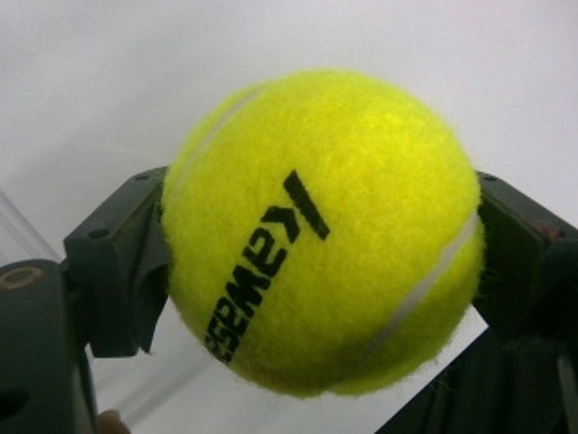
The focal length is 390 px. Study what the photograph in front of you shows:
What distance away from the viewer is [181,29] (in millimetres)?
167

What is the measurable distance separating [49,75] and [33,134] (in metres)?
0.03

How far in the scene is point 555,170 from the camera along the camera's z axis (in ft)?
0.72

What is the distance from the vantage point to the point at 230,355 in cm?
7.6

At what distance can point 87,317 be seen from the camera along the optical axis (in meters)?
0.07

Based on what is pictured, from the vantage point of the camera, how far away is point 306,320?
6.7 cm

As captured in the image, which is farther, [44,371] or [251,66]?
[251,66]

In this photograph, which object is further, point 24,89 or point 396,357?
point 24,89

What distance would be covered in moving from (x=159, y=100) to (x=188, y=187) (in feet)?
0.35

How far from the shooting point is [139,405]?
17.3cm

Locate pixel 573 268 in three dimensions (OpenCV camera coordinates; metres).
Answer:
(0.054, 0.010, 0.072)

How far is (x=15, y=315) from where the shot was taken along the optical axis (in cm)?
6.2

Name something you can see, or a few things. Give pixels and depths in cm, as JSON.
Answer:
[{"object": "ball", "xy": [322, 230], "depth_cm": 6.4}]

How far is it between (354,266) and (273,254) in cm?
1.4

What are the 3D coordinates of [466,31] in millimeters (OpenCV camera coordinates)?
(92, -96, 200)

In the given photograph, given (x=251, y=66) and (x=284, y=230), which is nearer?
(x=284, y=230)

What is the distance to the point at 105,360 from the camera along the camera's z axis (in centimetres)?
16.8
